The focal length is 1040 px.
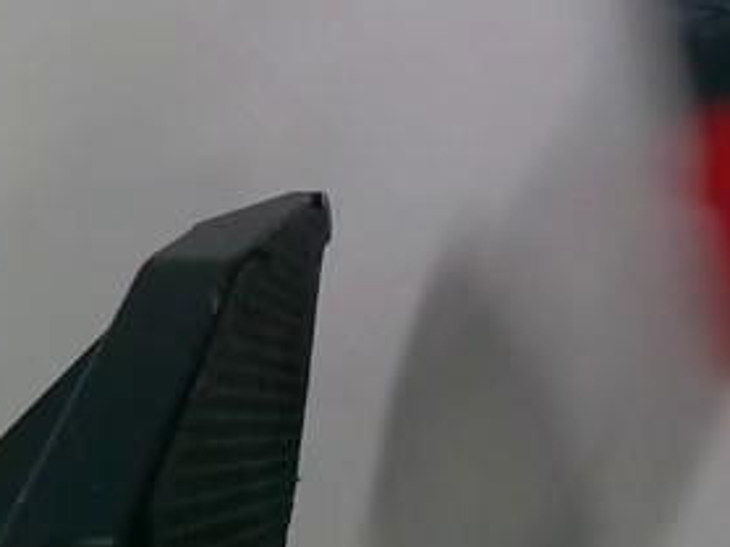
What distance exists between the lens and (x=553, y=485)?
0.369ft

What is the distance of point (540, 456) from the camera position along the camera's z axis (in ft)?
0.373

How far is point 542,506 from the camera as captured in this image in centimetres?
11.2

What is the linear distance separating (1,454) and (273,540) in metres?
0.025

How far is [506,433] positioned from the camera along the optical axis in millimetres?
114

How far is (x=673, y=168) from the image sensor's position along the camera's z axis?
12.6cm

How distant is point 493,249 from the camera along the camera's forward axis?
122 mm

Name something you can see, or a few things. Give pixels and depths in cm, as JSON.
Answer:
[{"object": "marker", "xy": [720, 82], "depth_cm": 12.8}]

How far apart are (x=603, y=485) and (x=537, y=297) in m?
0.022

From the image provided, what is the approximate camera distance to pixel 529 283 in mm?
121

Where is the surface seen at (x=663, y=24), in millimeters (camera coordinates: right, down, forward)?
(40, -33, 134)

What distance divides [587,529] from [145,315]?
2.29 inches

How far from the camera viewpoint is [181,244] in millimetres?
83

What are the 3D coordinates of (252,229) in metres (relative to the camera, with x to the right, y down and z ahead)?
(-0.009, -0.004, 0.088)
